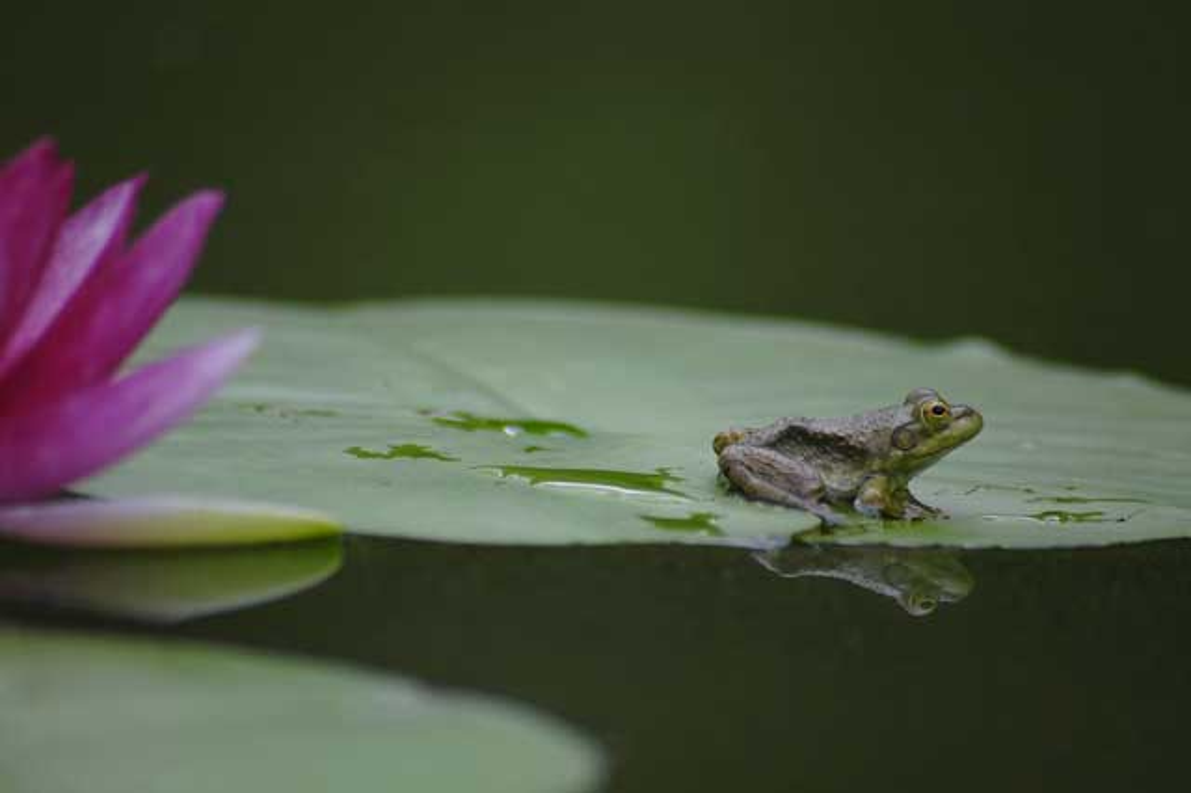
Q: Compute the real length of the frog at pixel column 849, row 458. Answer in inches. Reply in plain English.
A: 1.9in or so.
